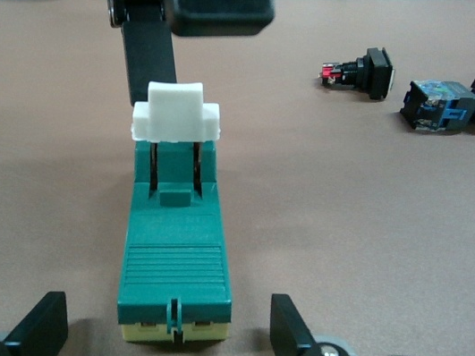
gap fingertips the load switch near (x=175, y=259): 4 cm
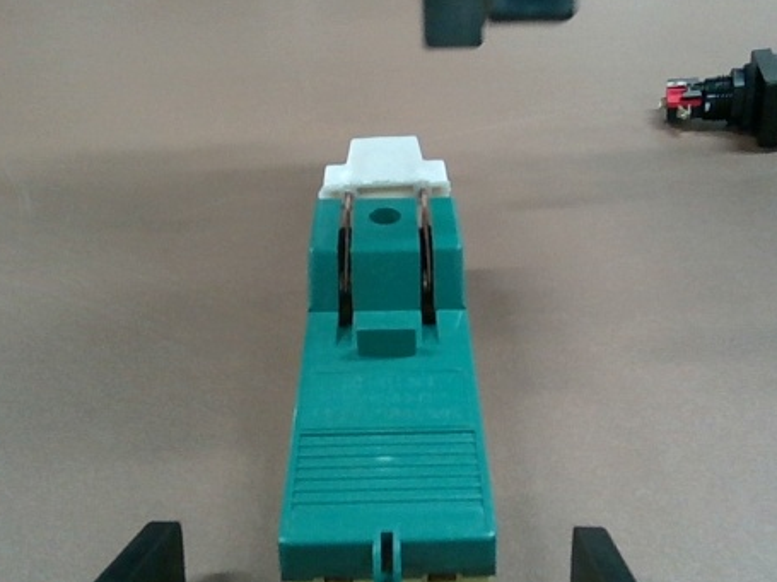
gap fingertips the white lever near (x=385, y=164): 12 cm
